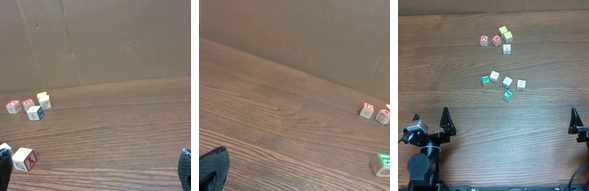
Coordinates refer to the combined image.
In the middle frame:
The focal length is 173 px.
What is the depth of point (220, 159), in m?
0.080
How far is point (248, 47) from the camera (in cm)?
61.7
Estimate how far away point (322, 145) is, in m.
0.344
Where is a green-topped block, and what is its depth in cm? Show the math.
Position in the image: (385, 163)
Endpoints: (377, 153), (389, 176)
Apparent size = √((389 - 377)² + (176 - 153)²) = 26 px
True size ≈ 4.8 cm
Depth = focal length · true size / apparent size = 173 · 4.8 / 26 = 31.9 cm
